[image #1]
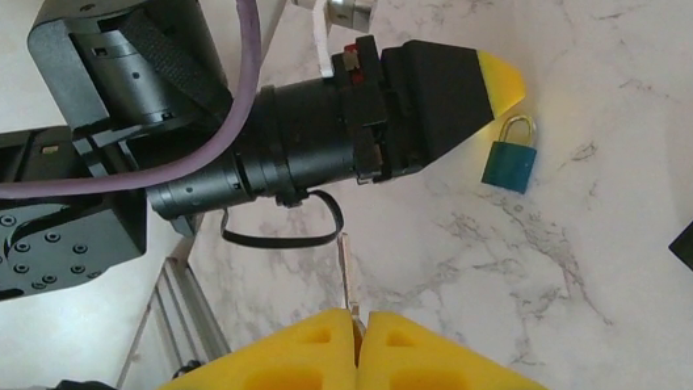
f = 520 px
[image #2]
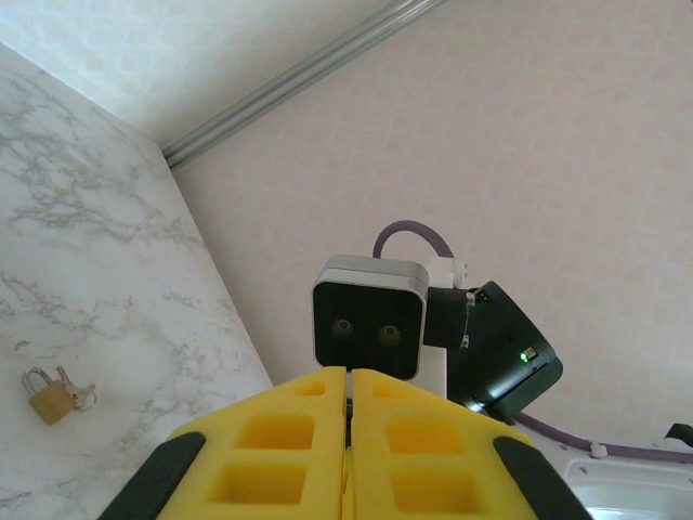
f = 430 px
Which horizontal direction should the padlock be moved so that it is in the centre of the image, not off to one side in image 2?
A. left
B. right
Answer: B
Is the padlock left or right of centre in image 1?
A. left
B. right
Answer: B
